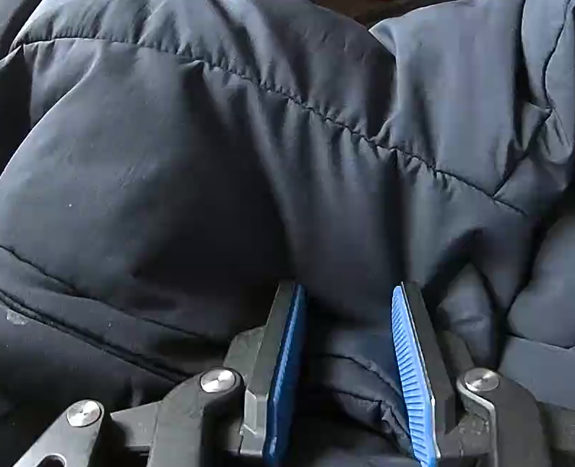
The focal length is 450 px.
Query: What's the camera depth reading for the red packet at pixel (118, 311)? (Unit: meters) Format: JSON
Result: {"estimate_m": null}
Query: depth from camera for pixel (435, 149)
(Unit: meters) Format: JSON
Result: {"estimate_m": 0.123}
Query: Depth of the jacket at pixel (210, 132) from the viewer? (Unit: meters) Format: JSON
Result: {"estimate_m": 0.122}
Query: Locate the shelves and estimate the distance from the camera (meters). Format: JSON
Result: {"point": null, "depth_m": null}
